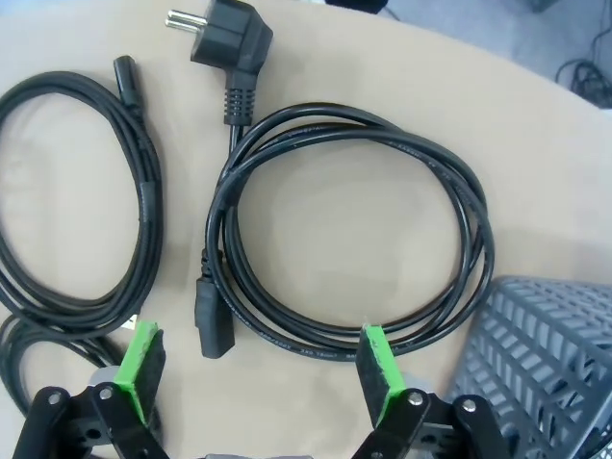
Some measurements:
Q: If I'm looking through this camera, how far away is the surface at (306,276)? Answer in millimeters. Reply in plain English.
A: Seen from the camera, the surface at (306,276) lies at a depth of 200 millimetres.
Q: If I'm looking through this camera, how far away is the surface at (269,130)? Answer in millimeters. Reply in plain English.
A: Seen from the camera, the surface at (269,130) lies at a depth of 169 millimetres.
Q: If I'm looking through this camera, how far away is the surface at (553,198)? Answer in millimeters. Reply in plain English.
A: Seen from the camera, the surface at (553,198) lies at a depth of 199 millimetres.
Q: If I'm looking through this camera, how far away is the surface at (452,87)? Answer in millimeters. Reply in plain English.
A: Seen from the camera, the surface at (452,87) lies at a depth of 180 millimetres.
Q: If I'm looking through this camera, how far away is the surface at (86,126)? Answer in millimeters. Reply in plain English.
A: Seen from the camera, the surface at (86,126) lies at a depth of 173 millimetres.
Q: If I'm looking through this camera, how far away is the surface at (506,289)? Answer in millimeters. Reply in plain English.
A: Seen from the camera, the surface at (506,289) lies at a depth of 192 millimetres.
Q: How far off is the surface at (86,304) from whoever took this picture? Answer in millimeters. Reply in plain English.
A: In camera coordinates, the surface at (86,304) has a depth of 192 millimetres.
